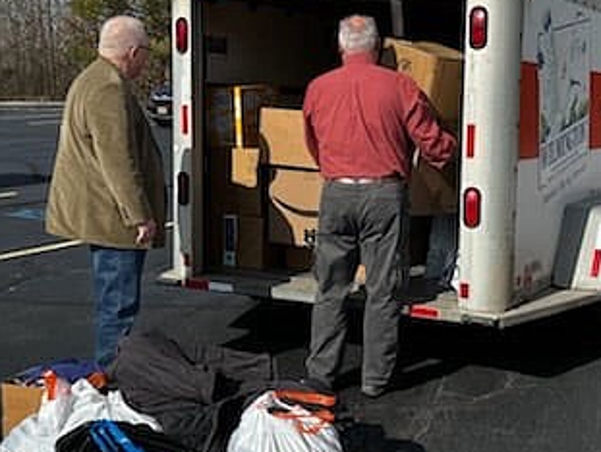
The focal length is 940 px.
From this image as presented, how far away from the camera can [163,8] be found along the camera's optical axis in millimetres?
39872

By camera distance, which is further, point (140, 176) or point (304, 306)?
point (304, 306)

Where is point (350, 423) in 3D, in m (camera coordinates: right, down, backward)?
(0.21, 0.80, -3.82)

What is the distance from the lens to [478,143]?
466cm

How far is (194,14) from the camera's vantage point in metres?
5.51

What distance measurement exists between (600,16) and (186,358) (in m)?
3.59

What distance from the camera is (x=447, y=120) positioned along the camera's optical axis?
5.36 metres

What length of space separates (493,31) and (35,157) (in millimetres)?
15124

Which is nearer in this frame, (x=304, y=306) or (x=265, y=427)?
(x=265, y=427)

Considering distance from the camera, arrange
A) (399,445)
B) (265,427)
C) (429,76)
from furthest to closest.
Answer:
(429,76) > (399,445) > (265,427)

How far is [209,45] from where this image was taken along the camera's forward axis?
5784mm

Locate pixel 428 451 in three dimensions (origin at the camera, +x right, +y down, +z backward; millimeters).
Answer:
(587, 1033, -4313)

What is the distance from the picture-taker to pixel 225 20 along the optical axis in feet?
19.5

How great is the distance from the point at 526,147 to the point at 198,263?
7.02 feet

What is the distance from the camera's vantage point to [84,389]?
3.68 m

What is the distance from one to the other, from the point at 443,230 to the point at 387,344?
1.15 meters

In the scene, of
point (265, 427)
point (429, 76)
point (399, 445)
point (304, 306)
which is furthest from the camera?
point (304, 306)

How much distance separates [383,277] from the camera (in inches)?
191

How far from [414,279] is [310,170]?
0.92 metres

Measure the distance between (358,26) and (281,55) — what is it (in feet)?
6.11

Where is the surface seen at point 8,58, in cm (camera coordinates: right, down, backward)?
(-1710, -985, -5637)

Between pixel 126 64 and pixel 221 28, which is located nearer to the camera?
pixel 126 64

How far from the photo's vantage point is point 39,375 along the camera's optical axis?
13.4ft
